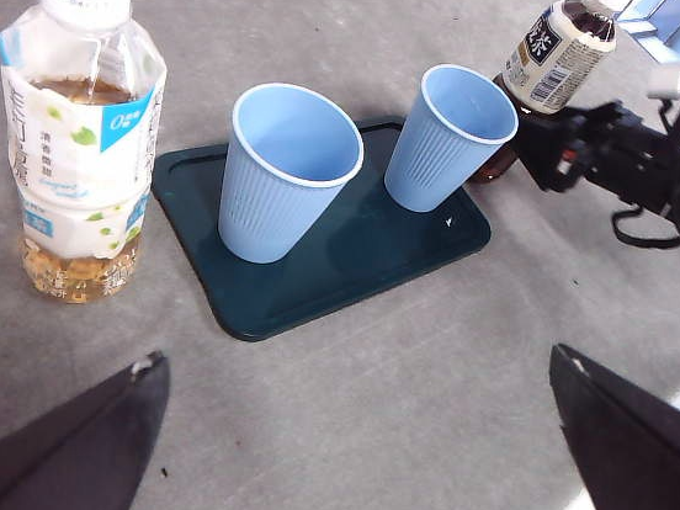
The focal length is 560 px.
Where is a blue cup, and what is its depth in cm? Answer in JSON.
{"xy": [463, 117], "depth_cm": 48.3}
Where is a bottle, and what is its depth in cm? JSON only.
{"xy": [83, 68], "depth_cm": 22.0}
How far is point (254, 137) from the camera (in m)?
0.373
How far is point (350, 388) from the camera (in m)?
0.383
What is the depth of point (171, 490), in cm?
30.7
